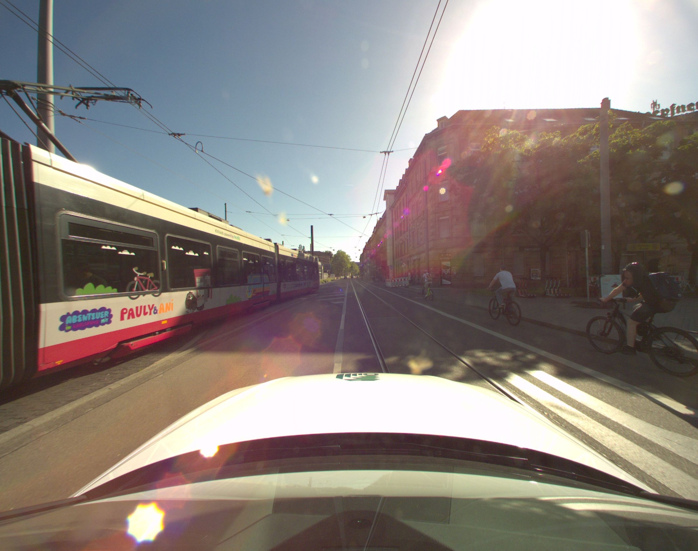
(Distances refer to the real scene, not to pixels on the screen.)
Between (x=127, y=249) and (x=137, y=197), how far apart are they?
107 centimetres

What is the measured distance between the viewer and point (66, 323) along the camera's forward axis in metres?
3.65

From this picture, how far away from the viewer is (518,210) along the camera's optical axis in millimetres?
17849

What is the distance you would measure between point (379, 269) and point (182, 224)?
70.1 metres

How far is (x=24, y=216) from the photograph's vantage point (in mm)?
3263

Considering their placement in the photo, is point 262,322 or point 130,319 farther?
point 262,322

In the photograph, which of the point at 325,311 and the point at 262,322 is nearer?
the point at 262,322

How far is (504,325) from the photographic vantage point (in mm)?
7694

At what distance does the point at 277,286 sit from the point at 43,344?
10.3m

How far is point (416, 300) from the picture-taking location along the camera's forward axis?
15563 millimetres

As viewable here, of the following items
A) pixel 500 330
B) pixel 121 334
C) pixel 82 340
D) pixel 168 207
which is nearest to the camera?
pixel 82 340

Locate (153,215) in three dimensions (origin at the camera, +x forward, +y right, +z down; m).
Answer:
(5.38, -4.13, -1.19)

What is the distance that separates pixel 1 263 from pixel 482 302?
14882mm

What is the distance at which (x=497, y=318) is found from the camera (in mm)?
8752

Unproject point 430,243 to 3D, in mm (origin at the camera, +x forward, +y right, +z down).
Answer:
(27486, 8027, -3177)

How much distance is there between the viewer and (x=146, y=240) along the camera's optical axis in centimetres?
780

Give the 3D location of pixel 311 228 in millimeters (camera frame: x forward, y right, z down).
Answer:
(57244, -9187, -9898)

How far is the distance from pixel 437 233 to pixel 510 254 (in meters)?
7.07

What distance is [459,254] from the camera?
24.3 meters

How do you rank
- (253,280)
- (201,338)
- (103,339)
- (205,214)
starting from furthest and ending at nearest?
(253,280) → (205,214) → (201,338) → (103,339)

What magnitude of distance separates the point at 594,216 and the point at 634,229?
14.6ft

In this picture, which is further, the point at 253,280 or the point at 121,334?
the point at 253,280

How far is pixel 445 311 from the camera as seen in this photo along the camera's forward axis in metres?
10.8
